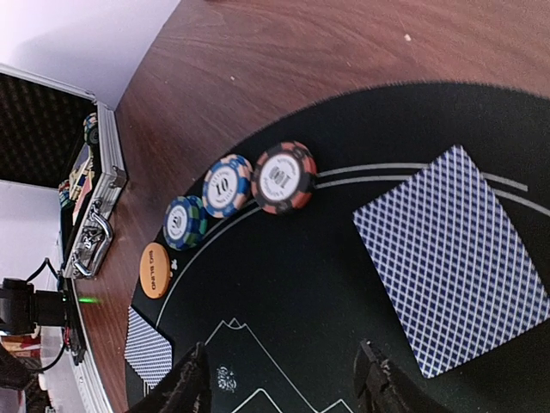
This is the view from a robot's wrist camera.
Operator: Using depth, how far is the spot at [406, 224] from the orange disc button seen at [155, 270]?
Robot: Approximately 7.9 inches.
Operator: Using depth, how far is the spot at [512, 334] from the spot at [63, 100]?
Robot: Approximately 22.7 inches.
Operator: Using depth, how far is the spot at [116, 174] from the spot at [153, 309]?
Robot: Approximately 6.6 inches.
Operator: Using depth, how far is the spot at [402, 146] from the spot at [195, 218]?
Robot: Approximately 5.7 inches.
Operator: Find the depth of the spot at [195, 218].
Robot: Depth: 7.9 inches.
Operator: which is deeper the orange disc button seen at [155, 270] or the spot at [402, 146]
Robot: The orange disc button seen at [155, 270] is farther.
